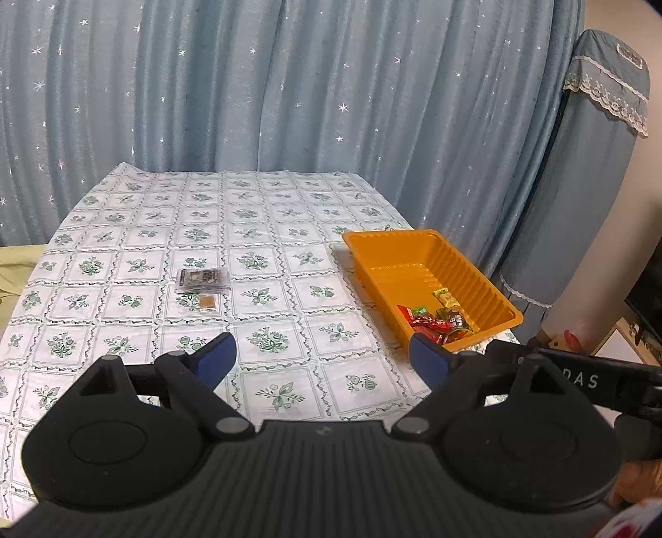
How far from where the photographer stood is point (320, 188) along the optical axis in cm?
83.9

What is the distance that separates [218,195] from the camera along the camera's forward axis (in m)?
0.717

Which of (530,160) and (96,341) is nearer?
(96,341)

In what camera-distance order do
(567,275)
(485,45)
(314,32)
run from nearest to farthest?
(314,32) < (485,45) < (567,275)

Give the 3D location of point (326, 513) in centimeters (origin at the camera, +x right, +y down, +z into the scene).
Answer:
(0.1, 4.0, 3.7)

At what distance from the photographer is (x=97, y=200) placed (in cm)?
60.6

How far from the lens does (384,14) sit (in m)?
0.686

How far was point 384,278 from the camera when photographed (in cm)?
55.0

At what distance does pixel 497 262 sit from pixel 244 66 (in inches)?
55.80

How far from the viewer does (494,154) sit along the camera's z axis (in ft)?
3.850

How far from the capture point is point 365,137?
94.3cm

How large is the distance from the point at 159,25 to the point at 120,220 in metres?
0.560

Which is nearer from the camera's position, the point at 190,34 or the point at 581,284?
the point at 190,34

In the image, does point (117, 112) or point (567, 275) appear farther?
point (567, 275)

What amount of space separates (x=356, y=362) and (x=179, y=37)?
0.897 m

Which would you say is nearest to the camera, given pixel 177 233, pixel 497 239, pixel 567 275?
pixel 177 233

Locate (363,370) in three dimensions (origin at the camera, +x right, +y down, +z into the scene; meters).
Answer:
(0.053, 0.139, 0.379)

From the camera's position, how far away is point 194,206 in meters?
0.657

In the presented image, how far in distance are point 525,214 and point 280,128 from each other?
1.165 m

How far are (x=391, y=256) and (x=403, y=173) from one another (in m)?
0.668

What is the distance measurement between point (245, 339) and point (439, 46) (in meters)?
1.076

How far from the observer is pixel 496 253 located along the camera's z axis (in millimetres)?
1388

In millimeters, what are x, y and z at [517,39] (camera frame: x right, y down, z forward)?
(821, -937, 851)
